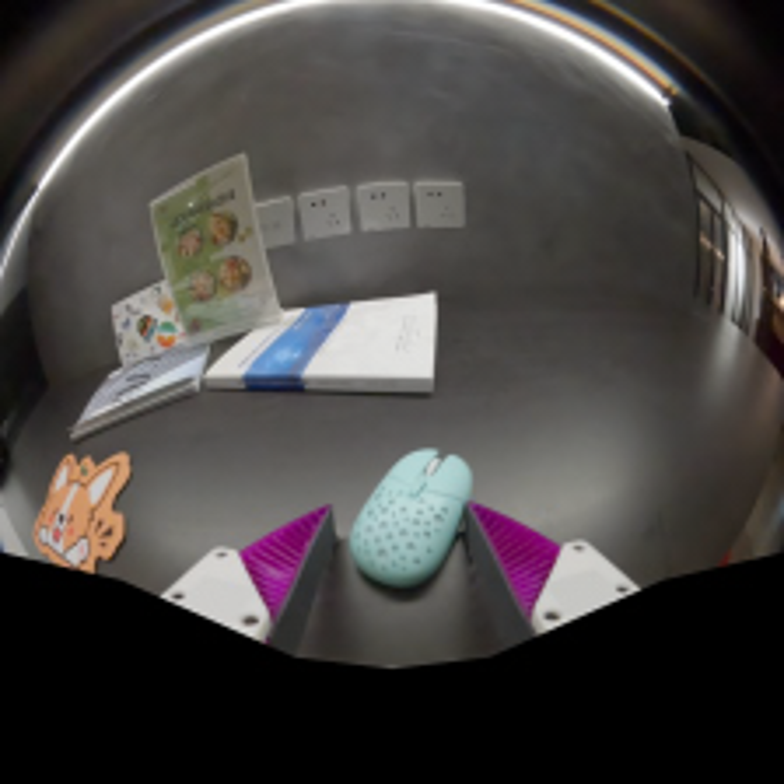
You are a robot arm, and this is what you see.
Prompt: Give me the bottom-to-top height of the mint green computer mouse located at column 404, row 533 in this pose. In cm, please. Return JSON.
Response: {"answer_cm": 4.8}

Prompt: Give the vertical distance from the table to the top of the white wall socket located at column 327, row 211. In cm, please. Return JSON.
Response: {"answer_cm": 22.5}

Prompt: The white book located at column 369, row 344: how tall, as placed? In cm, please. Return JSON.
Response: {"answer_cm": 3.4}

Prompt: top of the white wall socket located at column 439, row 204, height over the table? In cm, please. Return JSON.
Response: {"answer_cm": 22.6}

